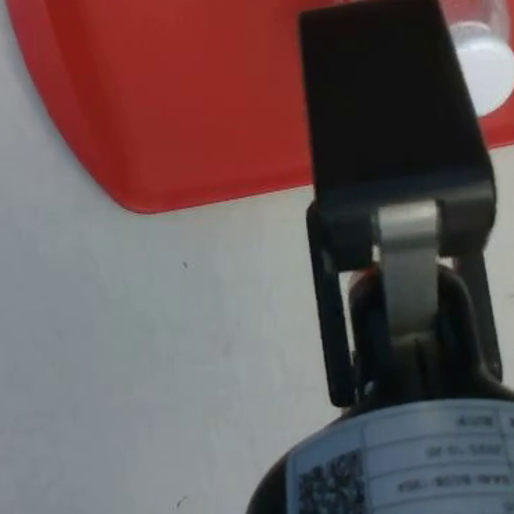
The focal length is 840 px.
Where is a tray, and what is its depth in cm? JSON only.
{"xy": [160, 45], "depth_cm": 52.9}
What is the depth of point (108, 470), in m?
0.73
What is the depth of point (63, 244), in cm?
60.5
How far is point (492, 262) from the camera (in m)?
0.64
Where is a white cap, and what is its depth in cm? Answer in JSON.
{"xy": [488, 61], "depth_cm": 33.3}
